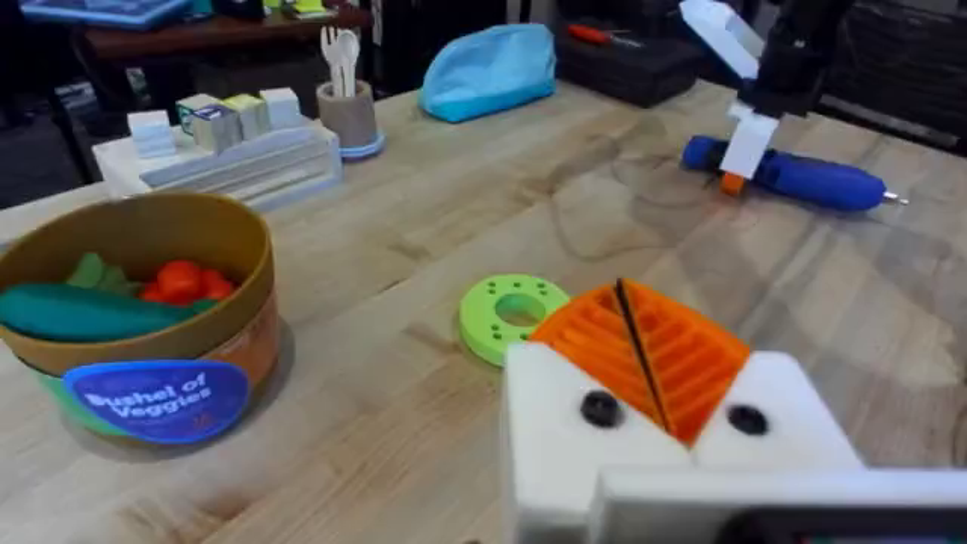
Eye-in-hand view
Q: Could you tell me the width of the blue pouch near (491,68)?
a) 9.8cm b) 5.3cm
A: a) 9.8cm
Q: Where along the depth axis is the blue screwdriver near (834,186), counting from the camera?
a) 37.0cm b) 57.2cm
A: b) 57.2cm
